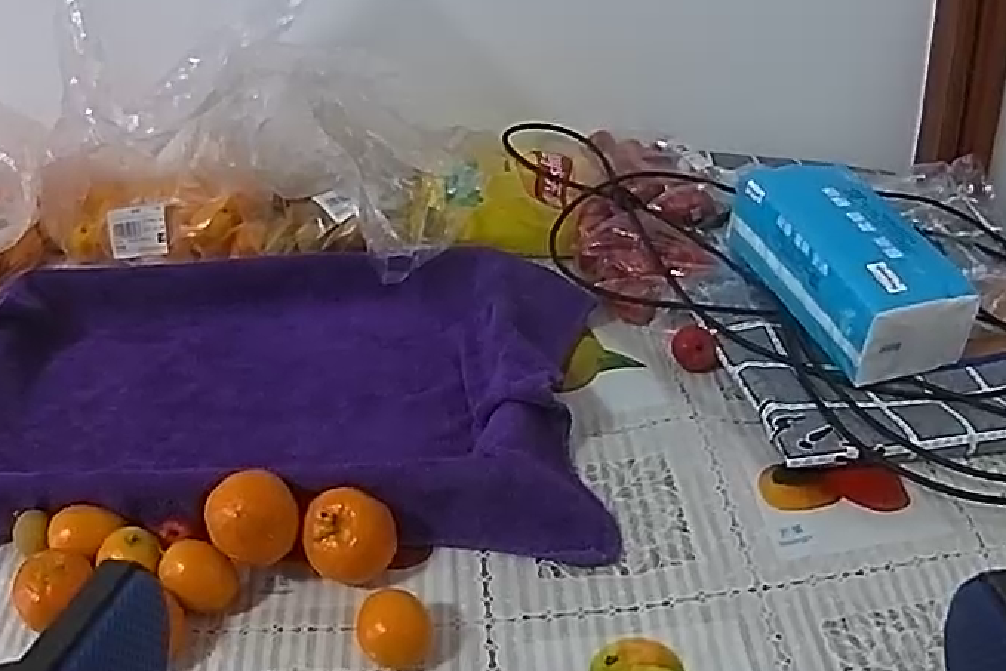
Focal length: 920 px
[request] Which way should a wrist camera swing, left or right, to re-center its view from the smooth orange near [347, 531] to the blue tissue pack near [857, 276]?
[reply] right
[request] If the blue tissue pack near [857, 276] were exchanged with the smooth orange near [347, 531], would the blue tissue pack near [857, 276] have to travel rightward in the camera's view?
[reply] no
[request] When adding a border on one side to centre the small orange near [248, 517], which side gets the border, left or right?
[reply] left
